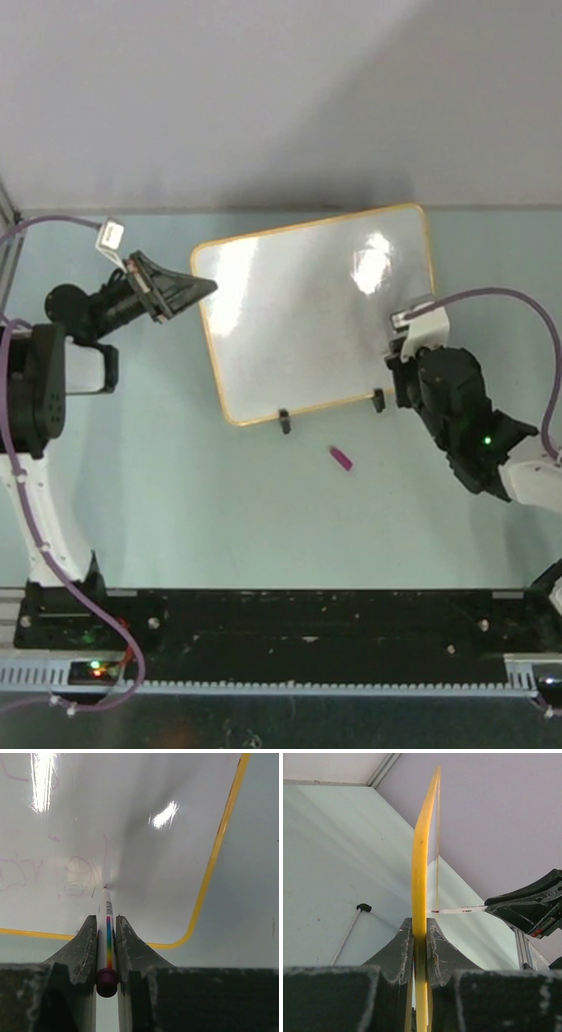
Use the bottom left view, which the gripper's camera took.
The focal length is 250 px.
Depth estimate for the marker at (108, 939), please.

Approximately 11.5 centimetres

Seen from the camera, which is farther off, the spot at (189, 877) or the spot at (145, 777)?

The spot at (189, 877)

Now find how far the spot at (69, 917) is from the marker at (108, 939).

Approximately 13.6 centimetres

